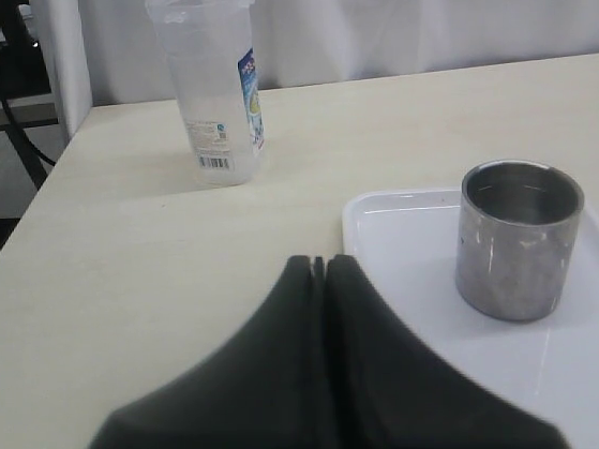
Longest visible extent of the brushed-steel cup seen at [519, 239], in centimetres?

10

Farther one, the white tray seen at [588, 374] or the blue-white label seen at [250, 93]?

blue-white label

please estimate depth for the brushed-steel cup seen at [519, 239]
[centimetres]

30

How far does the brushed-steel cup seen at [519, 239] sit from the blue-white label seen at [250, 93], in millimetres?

264

